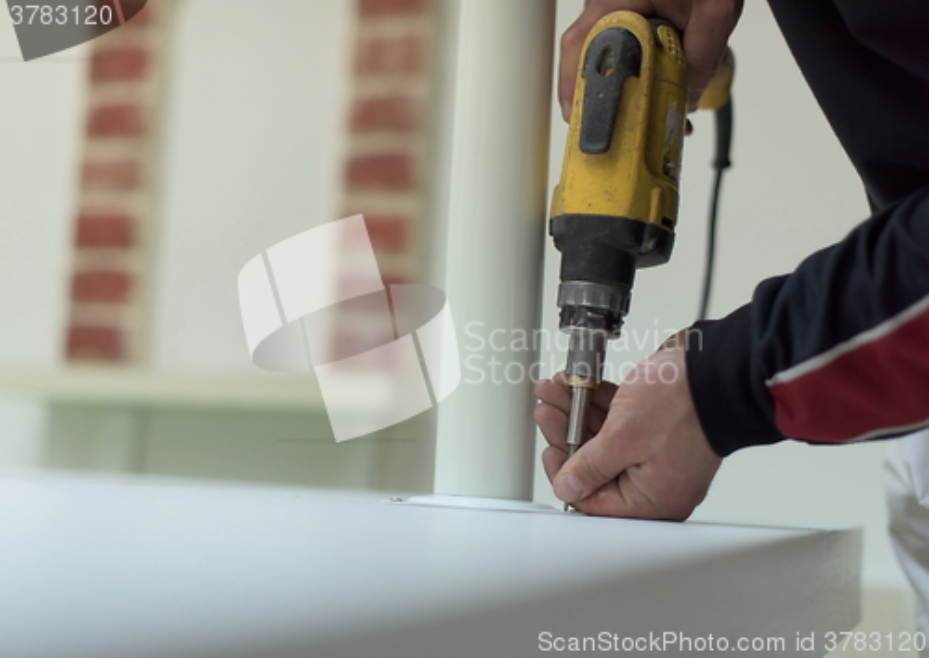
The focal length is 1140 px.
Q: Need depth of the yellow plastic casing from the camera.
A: around 76.6 cm
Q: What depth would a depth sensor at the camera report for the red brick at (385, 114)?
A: around 172.2 cm
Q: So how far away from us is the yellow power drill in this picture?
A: around 76.4 cm
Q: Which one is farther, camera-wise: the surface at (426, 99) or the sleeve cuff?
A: the surface at (426, 99)
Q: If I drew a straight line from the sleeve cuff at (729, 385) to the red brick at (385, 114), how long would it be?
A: around 113.1 cm
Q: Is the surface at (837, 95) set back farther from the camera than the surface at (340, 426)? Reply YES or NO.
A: NO
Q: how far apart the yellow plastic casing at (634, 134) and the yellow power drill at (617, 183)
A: around 3.5 cm
